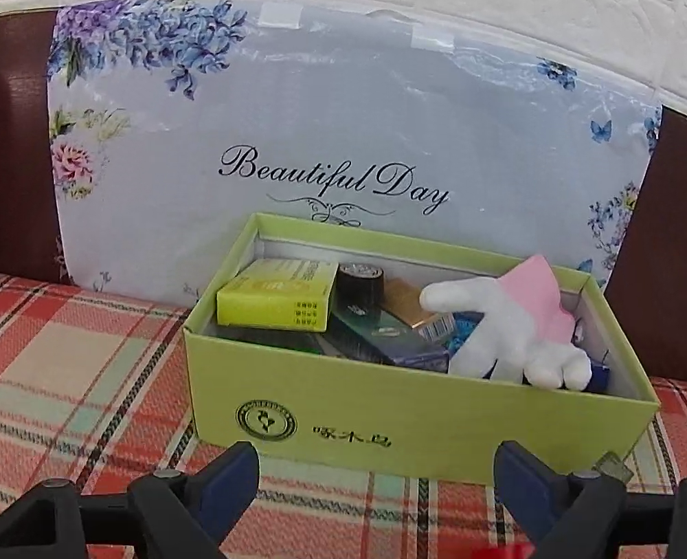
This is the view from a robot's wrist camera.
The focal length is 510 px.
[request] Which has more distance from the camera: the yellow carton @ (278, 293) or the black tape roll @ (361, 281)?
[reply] The black tape roll
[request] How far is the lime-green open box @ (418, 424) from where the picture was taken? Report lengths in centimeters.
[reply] 27.1 cm
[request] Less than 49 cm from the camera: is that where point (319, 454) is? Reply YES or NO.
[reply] YES
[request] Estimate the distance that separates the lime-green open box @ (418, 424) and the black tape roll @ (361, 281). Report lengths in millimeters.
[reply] 123 mm
